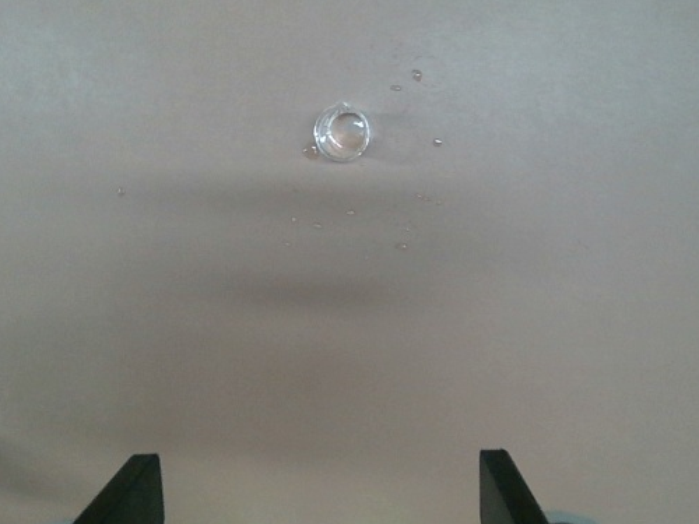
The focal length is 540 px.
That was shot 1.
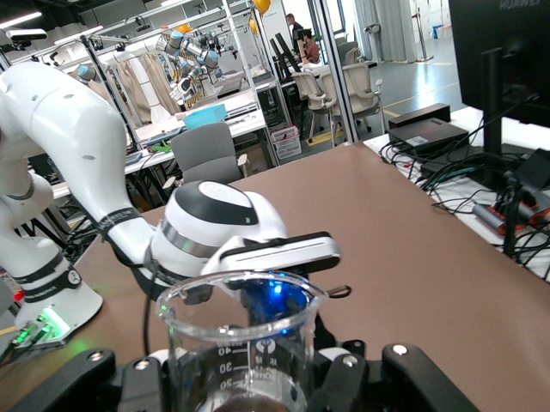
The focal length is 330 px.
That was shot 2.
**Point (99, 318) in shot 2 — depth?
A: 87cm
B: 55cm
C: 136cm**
A

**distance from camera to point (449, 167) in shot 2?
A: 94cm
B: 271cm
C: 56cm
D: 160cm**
A

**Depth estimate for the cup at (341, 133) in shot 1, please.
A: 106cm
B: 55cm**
B

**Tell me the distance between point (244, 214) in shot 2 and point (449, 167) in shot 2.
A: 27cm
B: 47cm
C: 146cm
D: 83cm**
D

